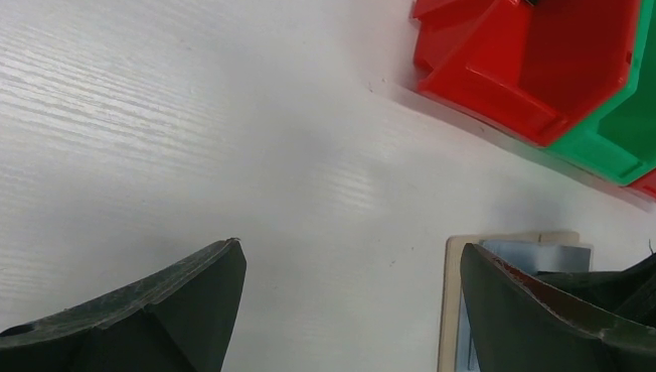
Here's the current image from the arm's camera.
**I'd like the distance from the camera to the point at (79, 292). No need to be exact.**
about 193 millimeters

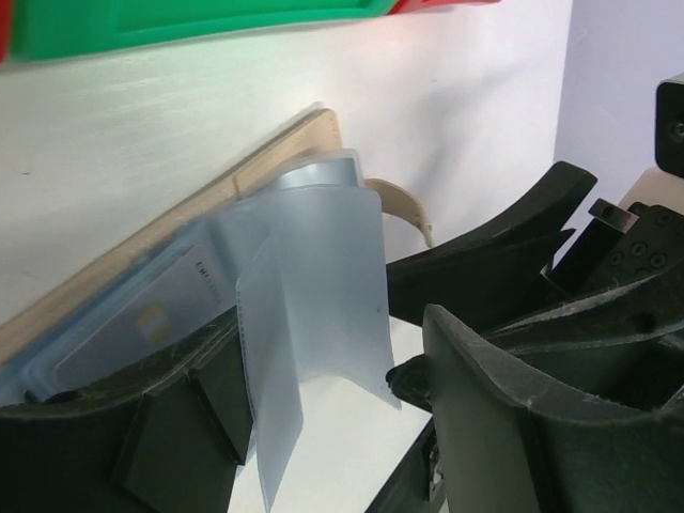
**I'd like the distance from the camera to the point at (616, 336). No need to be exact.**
about 143 millimeters

